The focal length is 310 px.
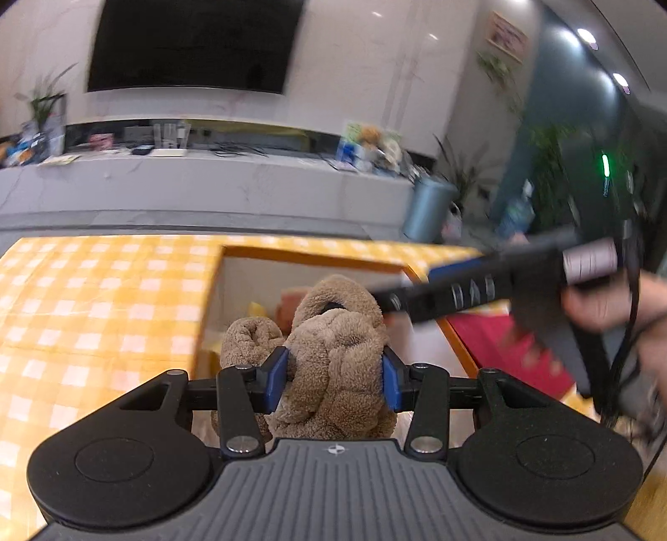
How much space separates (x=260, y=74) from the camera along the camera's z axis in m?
1.420

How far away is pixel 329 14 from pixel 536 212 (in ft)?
7.851

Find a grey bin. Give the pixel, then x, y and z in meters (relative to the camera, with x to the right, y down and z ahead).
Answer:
(426,208), at (0.549, -0.373, 1.783)

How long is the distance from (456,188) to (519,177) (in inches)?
46.59

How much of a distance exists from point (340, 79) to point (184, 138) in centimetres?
97.1

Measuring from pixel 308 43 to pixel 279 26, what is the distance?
223 millimetres

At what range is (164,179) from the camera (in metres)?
1.432

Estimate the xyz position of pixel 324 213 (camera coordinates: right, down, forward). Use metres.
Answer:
(-0.050, -0.330, 1.816)

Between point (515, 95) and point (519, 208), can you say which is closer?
point (515, 95)

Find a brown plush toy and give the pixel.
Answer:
(334, 358)

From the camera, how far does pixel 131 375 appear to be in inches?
10.18

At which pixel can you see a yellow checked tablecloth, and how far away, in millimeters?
[91, 309], 315 millimeters

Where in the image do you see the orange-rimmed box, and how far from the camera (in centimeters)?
(308, 259), 32.4 centimeters

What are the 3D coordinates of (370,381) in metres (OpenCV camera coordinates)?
(0.015, 0.045, 0.122)

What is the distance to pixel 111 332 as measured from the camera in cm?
29.6

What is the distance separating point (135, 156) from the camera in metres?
1.335

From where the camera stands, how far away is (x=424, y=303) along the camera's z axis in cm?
15.7

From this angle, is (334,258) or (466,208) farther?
(466,208)

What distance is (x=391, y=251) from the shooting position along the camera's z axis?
2.149 feet

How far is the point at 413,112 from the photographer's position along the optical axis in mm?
1861

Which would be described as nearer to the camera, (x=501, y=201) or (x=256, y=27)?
(x=256, y=27)
